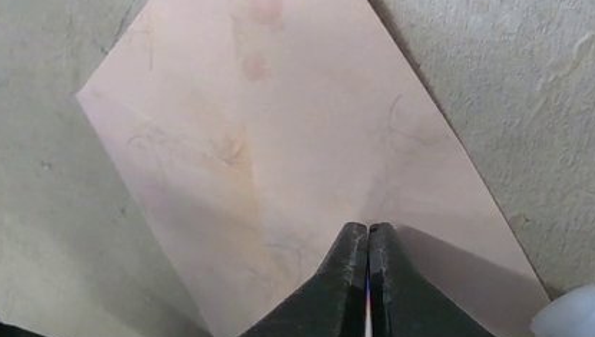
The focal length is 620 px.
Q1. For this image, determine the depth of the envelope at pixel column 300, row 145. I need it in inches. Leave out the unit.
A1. 6.4

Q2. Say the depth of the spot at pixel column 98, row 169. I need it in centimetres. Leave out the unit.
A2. 22.4

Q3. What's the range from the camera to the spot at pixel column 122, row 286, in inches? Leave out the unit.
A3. 9.2

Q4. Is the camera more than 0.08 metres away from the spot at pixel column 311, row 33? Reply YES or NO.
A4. YES

